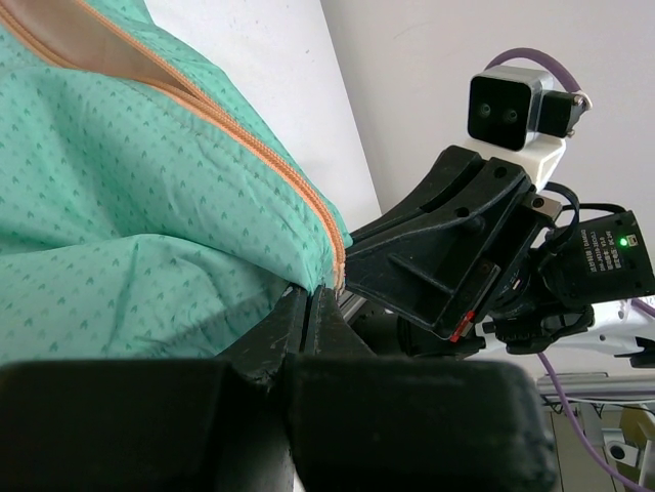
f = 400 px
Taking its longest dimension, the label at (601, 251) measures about 0.027m.
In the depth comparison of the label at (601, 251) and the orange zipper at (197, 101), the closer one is the orange zipper.
